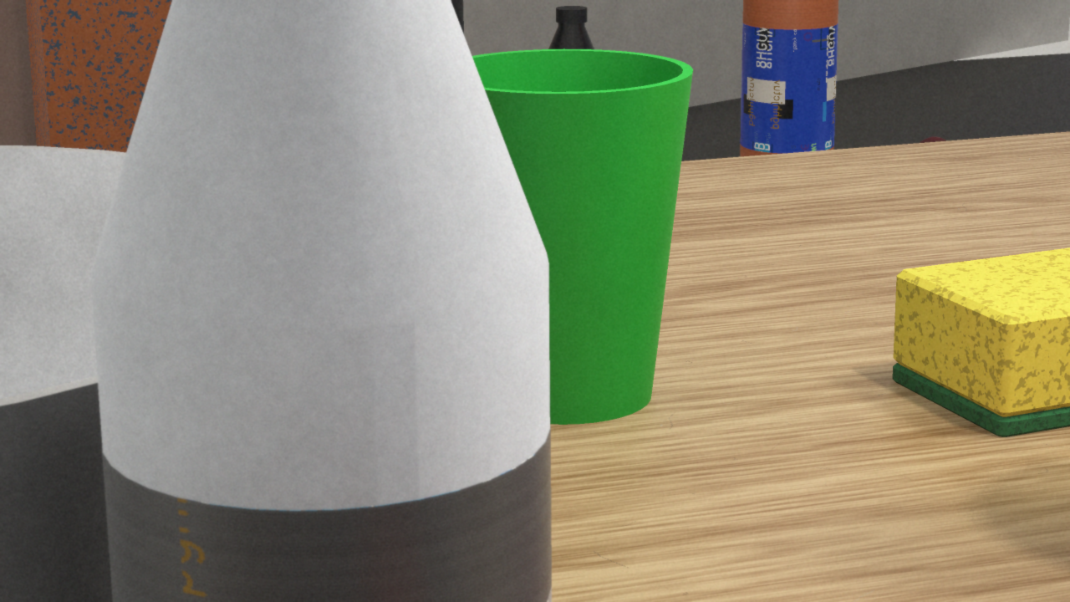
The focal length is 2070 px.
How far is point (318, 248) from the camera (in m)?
0.245
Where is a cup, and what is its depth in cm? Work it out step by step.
Location: (597, 208)
Endpoints: (579, 49), (651, 388)
Apparent size = √((651 − 579)² + (388 − 49)²) = 347 px
True size ≈ 11.0 cm
Depth = focal length × true size / apparent size = 2070 × 11.0 / 347 = 65.6 cm
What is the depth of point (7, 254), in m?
0.465
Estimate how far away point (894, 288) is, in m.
0.765
